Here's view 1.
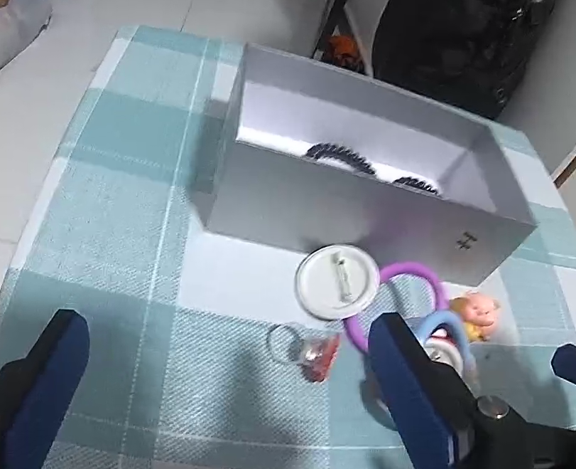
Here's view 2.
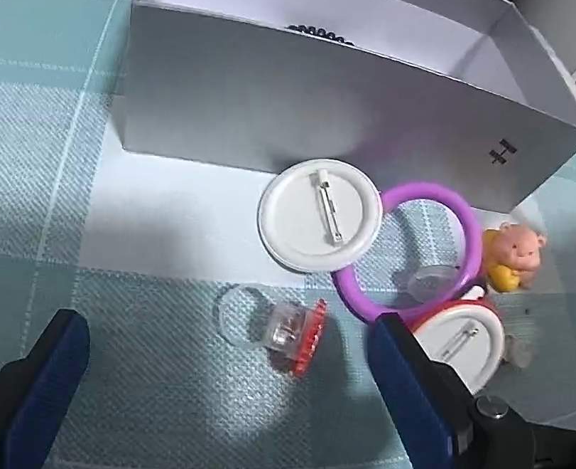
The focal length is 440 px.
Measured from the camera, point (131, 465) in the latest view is 10.2 centimeters away.
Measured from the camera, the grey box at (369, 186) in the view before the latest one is 20.0 centimeters away.
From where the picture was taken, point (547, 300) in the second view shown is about 18.2 centimeters away.
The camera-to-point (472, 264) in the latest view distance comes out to 13.4 centimeters.
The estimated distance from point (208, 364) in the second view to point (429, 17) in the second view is 19.8 centimeters.
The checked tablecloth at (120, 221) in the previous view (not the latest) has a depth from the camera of 20.9 centimeters.
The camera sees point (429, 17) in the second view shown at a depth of 20.3 centimeters.
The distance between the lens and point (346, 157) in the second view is 15.6 centimeters.
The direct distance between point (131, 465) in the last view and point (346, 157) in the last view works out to 12.3 centimeters.
